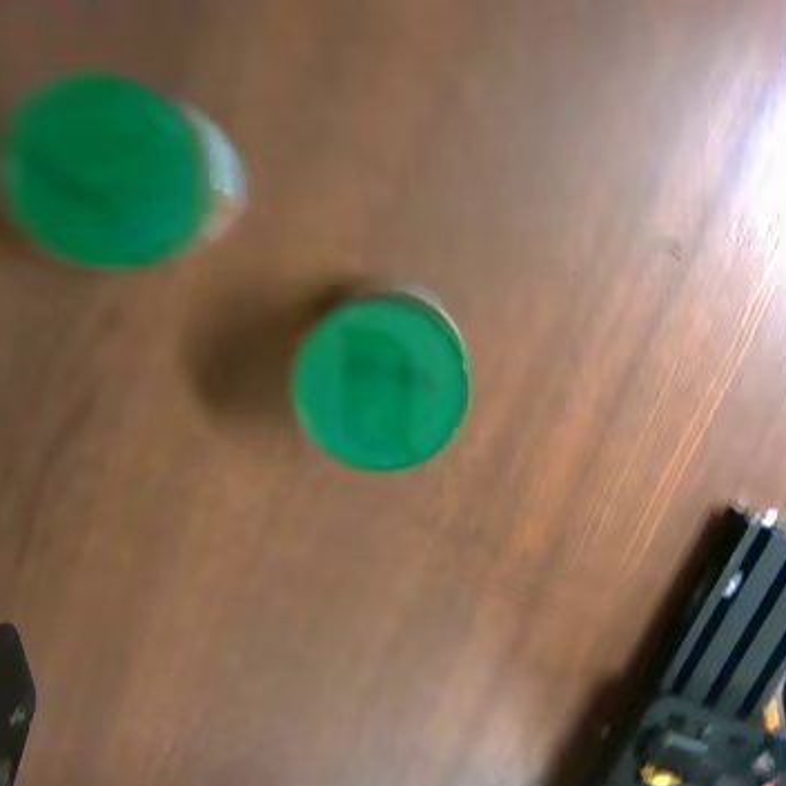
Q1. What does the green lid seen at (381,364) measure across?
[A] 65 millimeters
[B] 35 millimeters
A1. A

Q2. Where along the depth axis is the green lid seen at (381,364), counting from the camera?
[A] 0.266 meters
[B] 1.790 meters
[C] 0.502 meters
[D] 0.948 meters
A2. A

